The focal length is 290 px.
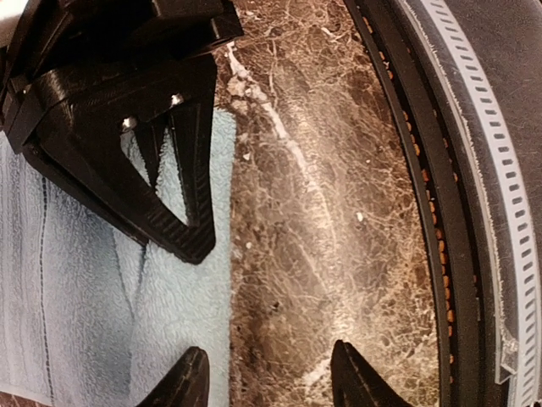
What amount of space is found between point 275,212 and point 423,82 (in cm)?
15.1

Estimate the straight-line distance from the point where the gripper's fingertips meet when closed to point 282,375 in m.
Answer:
0.058

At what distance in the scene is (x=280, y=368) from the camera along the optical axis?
13.8 cm

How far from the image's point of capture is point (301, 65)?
0.171 meters

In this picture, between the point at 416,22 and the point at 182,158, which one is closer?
the point at 182,158

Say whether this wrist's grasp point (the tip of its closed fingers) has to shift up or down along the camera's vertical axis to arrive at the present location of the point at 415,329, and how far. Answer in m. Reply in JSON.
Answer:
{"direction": "down", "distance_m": 0.022}

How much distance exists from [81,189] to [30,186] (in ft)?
0.232

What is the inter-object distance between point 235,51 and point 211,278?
0.138 meters

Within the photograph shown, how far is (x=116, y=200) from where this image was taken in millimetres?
82

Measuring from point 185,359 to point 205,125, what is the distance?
0.084 m

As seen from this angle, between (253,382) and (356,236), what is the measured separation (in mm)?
97

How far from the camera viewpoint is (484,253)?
163mm

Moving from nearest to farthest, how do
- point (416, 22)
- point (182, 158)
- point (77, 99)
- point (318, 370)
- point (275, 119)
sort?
point (77, 99) → point (182, 158) → point (318, 370) → point (275, 119) → point (416, 22)

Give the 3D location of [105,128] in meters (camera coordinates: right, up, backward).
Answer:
(-0.043, 0.021, -0.070)

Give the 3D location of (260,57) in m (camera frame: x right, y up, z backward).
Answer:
(-0.002, 0.093, -0.169)

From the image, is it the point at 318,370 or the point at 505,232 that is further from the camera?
the point at 505,232

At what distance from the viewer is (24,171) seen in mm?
121

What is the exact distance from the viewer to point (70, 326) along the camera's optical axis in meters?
0.114

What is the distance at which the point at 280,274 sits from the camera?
14.7 cm

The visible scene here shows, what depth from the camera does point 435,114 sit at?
17.8cm

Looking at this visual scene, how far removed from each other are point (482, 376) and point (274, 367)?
0.532 feet

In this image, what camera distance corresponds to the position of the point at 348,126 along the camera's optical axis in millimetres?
167

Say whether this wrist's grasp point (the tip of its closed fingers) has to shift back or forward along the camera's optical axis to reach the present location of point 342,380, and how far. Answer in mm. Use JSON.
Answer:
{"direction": "back", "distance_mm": 19}

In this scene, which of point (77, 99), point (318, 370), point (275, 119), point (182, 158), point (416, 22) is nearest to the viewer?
point (77, 99)

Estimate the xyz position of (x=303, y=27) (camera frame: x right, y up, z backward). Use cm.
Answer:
(2.8, 12.5, -17.8)

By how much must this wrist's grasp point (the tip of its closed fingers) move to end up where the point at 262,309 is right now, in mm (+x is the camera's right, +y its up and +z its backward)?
(-3, 0, -50)

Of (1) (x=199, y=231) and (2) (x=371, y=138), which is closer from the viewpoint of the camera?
(1) (x=199, y=231)
